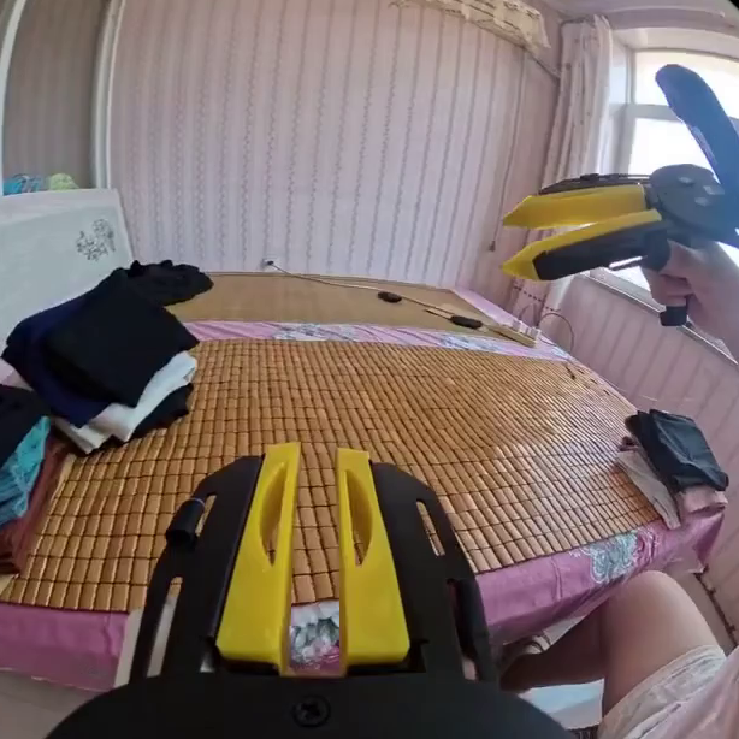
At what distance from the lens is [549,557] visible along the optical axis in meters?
0.468

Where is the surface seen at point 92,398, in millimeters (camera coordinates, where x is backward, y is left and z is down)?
(-437, 450, 26)

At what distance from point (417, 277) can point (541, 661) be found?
2.122m

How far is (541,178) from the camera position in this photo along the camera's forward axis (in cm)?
211.1

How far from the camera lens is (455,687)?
0.041 metres

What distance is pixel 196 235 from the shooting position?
5.839ft

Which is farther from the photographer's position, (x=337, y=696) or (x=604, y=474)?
(x=604, y=474)

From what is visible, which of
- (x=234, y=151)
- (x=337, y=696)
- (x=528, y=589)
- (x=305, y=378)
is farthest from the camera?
(x=234, y=151)

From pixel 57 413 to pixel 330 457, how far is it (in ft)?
1.601

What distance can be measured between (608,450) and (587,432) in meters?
0.086

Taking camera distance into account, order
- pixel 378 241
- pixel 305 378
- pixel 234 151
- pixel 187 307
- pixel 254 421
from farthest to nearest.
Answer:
pixel 378 241
pixel 234 151
pixel 187 307
pixel 305 378
pixel 254 421

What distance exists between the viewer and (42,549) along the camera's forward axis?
0.286 meters

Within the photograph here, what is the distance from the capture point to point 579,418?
0.965 metres

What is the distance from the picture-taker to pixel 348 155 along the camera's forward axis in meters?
1.823

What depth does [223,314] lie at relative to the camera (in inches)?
48.31

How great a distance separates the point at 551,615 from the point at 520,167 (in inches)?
98.89

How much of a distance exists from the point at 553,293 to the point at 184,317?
7.073 ft

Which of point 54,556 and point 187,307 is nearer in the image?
point 54,556

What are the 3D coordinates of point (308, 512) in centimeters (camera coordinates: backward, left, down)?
(-47.1, 8.9, 21.2)

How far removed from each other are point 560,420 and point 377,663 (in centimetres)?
104.1

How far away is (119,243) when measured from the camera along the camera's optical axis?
1.505 m

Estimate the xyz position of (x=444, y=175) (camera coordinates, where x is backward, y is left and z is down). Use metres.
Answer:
(-1.995, -0.493, -1.235)

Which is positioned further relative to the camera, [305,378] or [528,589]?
[305,378]
